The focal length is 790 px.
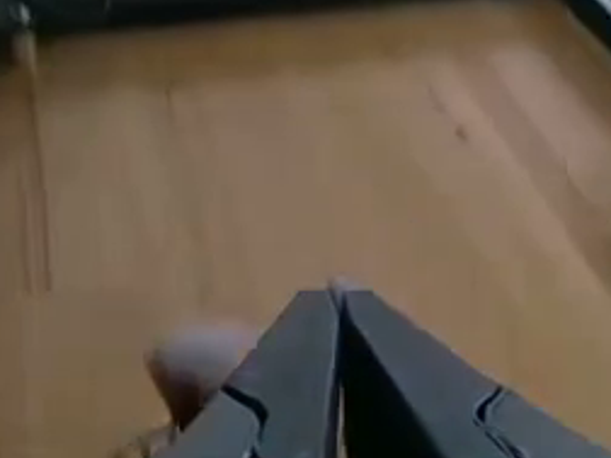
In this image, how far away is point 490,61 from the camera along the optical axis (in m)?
0.415

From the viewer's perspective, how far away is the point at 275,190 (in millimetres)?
338

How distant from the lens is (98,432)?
0.830 feet

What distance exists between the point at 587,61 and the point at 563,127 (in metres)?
0.062

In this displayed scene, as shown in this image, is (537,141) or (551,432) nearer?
(551,432)

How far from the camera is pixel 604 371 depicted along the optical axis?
0.939 ft

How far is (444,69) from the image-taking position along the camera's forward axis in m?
0.407

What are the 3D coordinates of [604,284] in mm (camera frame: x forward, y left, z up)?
(314, -117, -21)

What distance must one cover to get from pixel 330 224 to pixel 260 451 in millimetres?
264

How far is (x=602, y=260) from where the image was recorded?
323 mm

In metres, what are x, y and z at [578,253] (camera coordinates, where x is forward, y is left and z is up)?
(0.324, -0.110, -0.009)

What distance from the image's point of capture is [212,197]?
33.1 cm

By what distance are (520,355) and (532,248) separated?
0.178 ft

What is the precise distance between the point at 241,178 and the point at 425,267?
0.288 feet

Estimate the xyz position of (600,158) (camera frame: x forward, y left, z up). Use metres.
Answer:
(0.366, -0.135, 0.033)

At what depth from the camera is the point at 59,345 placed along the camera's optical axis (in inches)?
10.78

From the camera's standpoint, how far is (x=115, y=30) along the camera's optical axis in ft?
1.339

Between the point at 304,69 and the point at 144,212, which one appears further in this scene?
the point at 304,69

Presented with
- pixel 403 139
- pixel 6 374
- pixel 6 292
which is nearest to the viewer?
pixel 6 374

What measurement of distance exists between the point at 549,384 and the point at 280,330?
8.34 inches

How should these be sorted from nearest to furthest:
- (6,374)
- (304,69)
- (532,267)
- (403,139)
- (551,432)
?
(551,432) → (6,374) → (532,267) → (403,139) → (304,69)

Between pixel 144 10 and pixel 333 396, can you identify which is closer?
pixel 333 396

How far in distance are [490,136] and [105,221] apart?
0.596 feet
